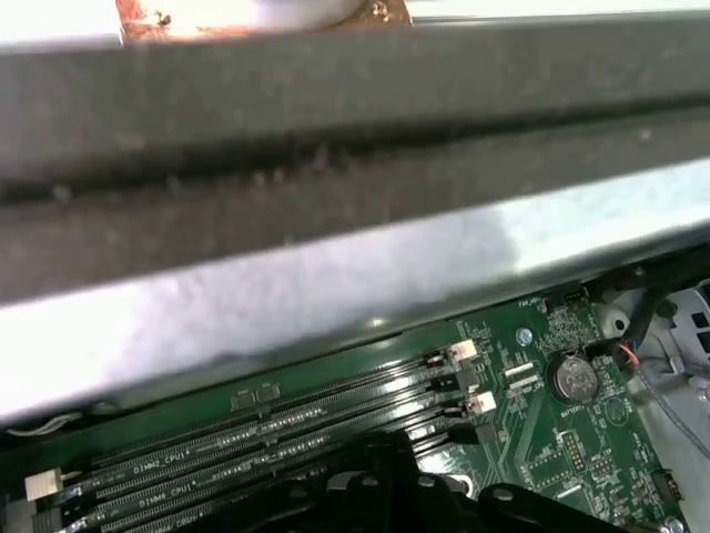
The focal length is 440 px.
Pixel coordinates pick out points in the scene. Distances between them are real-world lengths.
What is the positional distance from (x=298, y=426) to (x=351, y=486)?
6.6cm

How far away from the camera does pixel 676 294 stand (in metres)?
0.235

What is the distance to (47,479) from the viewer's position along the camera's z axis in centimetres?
12.3

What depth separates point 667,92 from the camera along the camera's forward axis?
0.114 feet

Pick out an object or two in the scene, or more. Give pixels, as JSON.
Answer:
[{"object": "case wall", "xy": [334, 133]}]

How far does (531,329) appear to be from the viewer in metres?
0.200

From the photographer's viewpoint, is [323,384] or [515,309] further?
[515,309]

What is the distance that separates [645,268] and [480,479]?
0.123 metres

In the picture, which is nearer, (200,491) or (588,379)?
(200,491)

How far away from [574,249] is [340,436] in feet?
0.489

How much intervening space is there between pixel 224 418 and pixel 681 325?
0.239 metres

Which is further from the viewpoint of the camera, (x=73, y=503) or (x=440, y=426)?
(x=440, y=426)

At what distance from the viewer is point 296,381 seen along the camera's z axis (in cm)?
16.7

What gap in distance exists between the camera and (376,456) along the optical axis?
0.129 metres

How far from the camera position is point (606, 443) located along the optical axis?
19.1cm

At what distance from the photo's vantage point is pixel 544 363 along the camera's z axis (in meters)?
0.196

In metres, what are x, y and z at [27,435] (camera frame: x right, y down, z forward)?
(-0.103, 0.051, 0.137)

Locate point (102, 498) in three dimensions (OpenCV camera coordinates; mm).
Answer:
(-80, 72, 139)
